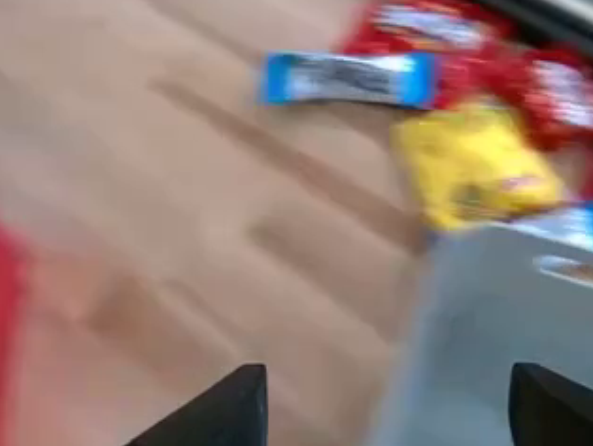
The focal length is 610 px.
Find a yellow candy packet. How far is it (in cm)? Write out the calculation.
Location: (486, 178)
Opposite edges: (416, 184), (529, 147)
Apparent size = √((529 - 416)² + (184 - 147)²) = 119 px
Real size ≈ 6.1 cm
Depth = focal length · real size / apparent size = 610 · 6.1 / 119 = 31.3 cm
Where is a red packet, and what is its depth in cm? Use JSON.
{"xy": [418, 19], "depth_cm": 35.1}
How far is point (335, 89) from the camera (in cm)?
34.3
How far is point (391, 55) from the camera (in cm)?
34.7
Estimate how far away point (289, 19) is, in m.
0.376
